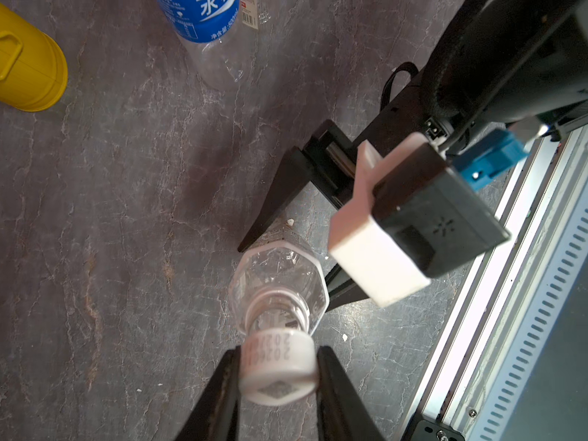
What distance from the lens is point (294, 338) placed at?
83 millimetres

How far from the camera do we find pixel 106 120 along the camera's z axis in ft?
0.973

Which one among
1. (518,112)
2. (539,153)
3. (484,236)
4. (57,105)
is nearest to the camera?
(484,236)

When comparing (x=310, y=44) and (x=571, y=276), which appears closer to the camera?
(x=310, y=44)

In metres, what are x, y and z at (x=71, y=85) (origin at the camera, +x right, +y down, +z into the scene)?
(-0.277, -0.157, 0.291)

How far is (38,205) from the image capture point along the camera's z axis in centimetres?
29.6

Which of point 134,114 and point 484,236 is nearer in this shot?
point 484,236

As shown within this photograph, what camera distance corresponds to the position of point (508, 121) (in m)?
0.139

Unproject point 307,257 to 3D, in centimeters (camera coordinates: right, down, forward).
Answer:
(0.7, 2.1, 14.8)

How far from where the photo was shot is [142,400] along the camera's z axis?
1.049 feet

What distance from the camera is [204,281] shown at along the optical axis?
0.317 metres

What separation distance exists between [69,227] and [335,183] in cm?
34.2

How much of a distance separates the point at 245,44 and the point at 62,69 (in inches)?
8.77

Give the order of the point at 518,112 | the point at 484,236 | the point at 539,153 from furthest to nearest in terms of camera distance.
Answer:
the point at 539,153 → the point at 518,112 → the point at 484,236

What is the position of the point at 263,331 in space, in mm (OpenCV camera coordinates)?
(-11, 36, 85)

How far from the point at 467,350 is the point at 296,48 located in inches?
16.88

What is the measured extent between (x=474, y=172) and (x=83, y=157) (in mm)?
392

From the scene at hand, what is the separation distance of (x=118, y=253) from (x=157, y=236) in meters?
0.054

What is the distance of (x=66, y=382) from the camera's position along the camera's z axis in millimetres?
311

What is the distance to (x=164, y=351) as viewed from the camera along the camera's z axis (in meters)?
0.318

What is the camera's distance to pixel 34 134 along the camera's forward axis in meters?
0.291

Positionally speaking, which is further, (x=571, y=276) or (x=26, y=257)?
(x=571, y=276)

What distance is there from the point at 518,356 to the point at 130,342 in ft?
1.685
